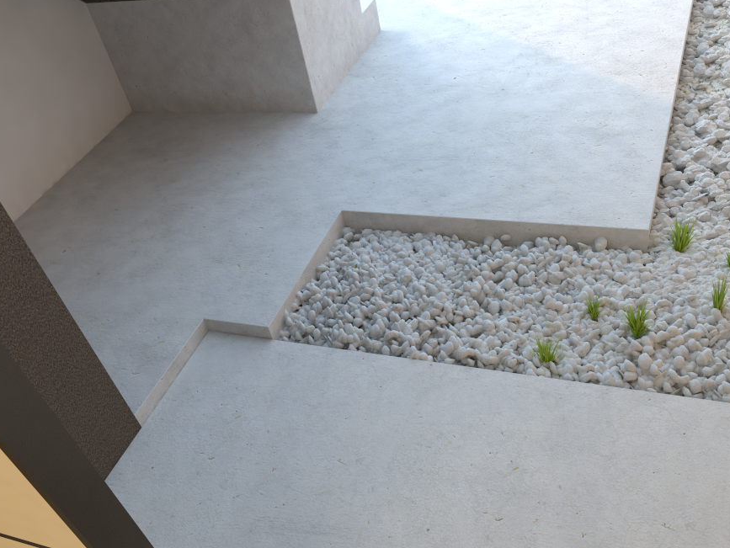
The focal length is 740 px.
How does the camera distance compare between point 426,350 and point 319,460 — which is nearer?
point 319,460

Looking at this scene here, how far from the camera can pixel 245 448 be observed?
7.50 ft

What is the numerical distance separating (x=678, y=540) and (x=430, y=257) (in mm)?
1418

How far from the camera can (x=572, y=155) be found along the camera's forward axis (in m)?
3.10

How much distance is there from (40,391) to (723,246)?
229cm

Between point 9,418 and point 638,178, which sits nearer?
point 9,418

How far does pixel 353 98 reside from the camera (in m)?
3.87

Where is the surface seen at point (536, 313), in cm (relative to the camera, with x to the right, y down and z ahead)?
(59, 14, 254)

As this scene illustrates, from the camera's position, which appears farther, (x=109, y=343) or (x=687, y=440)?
(x=109, y=343)

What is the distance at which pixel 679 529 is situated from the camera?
181 cm

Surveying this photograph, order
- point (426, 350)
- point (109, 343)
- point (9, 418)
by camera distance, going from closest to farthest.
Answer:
point (9, 418) → point (426, 350) → point (109, 343)

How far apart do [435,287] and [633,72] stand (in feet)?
5.27

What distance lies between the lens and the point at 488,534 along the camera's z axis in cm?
190

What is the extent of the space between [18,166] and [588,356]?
8.95ft

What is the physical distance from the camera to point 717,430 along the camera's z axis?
202 centimetres

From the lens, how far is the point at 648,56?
3.62m

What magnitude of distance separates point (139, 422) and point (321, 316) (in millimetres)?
745

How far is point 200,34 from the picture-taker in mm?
3776

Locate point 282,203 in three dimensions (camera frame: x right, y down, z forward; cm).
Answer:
(-35, -30, 324)

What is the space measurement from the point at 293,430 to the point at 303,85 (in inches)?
79.1

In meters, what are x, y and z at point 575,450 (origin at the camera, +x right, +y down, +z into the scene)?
(0.60, 0.50, 2.05)

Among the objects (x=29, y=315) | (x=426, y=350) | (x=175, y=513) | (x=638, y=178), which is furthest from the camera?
(x=638, y=178)

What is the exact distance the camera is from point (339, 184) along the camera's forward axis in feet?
10.7
